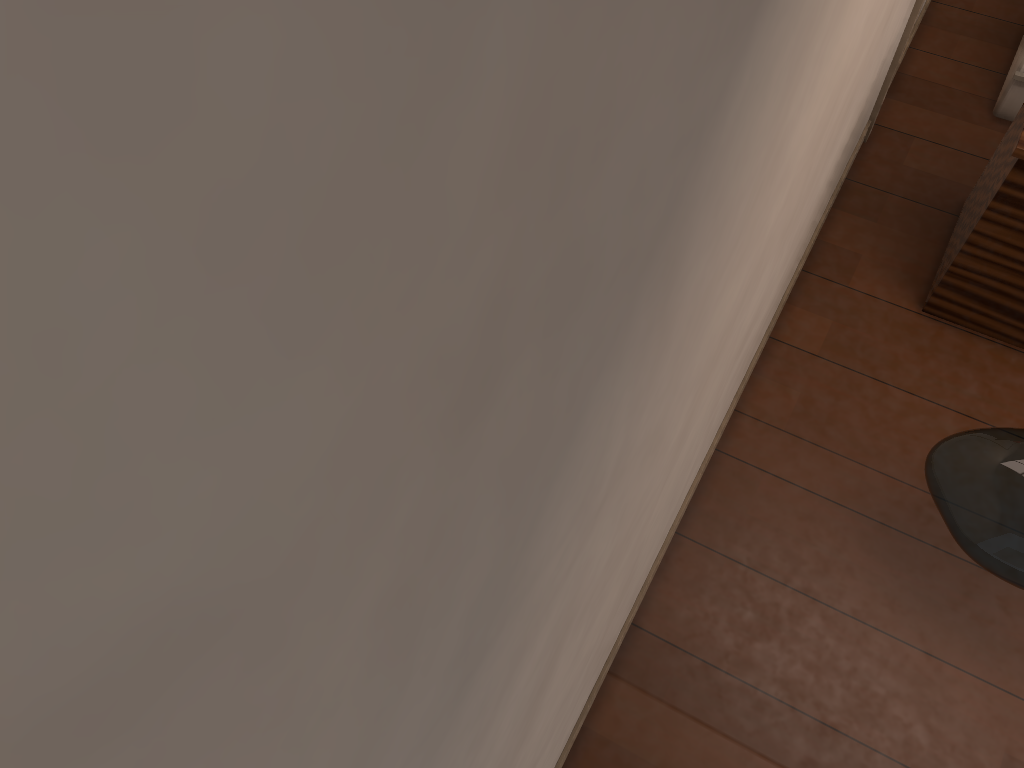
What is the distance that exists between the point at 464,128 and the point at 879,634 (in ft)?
7.42

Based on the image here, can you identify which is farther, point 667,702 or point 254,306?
point 667,702

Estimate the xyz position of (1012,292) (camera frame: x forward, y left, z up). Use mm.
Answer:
(2409, -1392, 254)

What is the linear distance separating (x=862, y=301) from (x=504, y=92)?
2.62m

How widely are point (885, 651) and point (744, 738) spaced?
1.400ft

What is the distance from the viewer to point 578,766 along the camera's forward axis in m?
2.10

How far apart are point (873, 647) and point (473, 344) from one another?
215.2cm

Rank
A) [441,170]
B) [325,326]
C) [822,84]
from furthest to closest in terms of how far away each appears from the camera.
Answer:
[822,84]
[441,170]
[325,326]

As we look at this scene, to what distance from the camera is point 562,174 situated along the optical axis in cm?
38.5

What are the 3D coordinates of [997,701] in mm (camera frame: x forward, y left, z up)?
(2110, -1183, -774)

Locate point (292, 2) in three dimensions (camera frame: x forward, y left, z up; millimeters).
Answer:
(185, 47, 82)

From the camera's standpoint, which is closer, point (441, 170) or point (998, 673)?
point (441, 170)

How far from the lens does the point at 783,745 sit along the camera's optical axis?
2.09m

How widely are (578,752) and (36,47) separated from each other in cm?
220.9

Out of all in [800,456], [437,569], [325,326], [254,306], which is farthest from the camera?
[800,456]

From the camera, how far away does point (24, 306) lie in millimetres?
155

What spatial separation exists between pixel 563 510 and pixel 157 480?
0.54m

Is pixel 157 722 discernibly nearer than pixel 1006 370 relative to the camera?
Yes

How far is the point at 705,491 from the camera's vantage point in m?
2.42

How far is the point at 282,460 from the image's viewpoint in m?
0.26

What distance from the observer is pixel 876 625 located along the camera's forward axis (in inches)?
87.16

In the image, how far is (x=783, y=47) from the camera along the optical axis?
774 mm

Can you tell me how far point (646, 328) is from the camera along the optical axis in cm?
73.4
